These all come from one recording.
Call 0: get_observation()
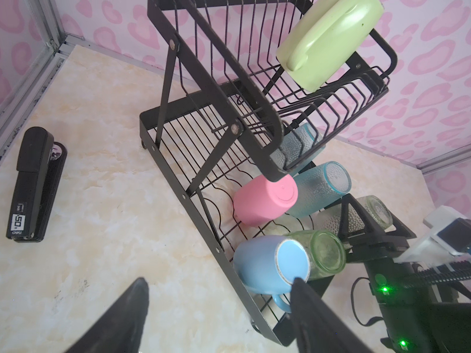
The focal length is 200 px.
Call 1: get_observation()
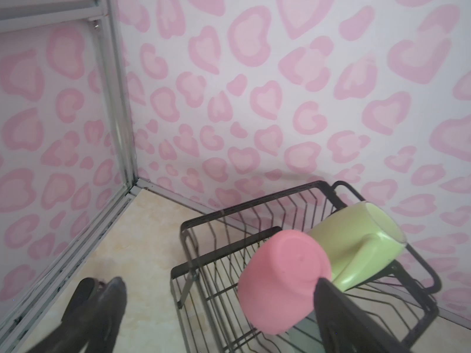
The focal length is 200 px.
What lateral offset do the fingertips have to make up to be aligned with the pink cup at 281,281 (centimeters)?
Right: 5.8 centimetres.
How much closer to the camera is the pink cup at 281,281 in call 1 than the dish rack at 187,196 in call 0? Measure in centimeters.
14.1 centimetres.
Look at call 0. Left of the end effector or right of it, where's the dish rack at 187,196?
Left.
